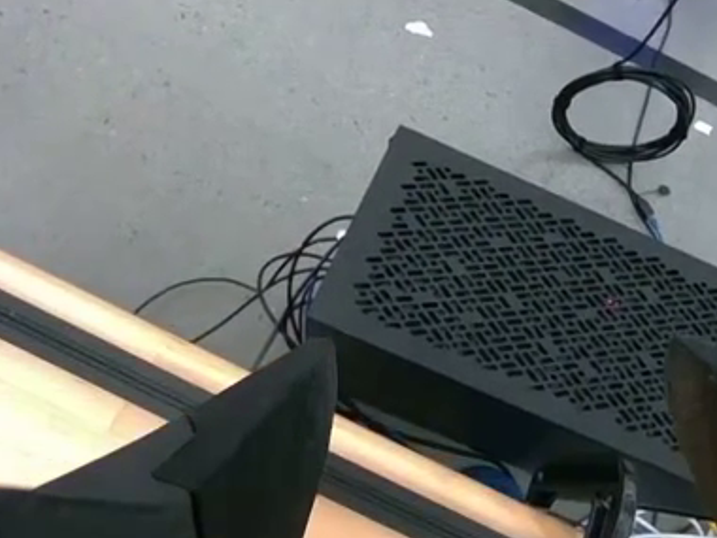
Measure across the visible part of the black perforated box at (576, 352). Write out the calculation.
Physical span: about 31.5 cm
Endpoints: (525, 467), (631, 231)
Apparent span = sqrt((631 - 525)^2 + (467 - 231)^2) = 259 px
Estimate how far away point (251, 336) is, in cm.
116.9
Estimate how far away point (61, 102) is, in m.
1.244
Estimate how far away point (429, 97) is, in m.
1.395
